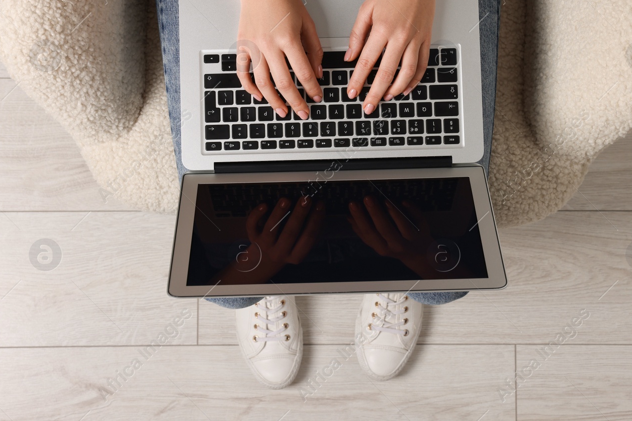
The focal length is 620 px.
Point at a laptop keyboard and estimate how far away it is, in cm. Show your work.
Pixel: (334, 109)
Opposite edges: (203, 112), (461, 107)
Size in pixels = sqrt((461 - 203)^2 + (112 - 107)^2) = 258 px
Physical size ≈ 27.4 cm
Depth = focal length * physical size / size in pixels = 620 * 27.4 / 258 = 65.8 cm
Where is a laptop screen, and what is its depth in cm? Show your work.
Pixel: (334, 232)
Opposite edges: (194, 234), (478, 229)
Size in pixels = sqrt((478 - 194)^2 + (234 - 229)^2) = 284 px
Physical size ≈ 27.5 cm
Depth = focal length * physical size / size in pixels = 620 * 27.5 / 284 = 60.0 cm
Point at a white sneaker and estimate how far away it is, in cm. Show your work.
Pixel: (271, 339)
Opposite edges: (266, 297), (277, 387)
Size in pixels = sqrt((277 - 266)^2 + (387 - 297)^2) = 91 px
Physical size ≈ 13.6 cm
Depth = focal length * physical size / size in pixels = 620 * 13.6 / 91 = 92.7 cm
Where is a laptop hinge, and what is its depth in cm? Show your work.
Pixel: (334, 164)
Opposite edges: (215, 167), (450, 161)
Size in pixels = sqrt((450 - 215)^2 + (167 - 161)^2) = 235 px
Physical size ≈ 25.1 cm
Depth = focal length * physical size / size in pixels = 620 * 25.1 / 235 = 66.2 cm
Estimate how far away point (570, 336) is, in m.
0.968
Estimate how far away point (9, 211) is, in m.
0.970
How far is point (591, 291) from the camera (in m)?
0.977
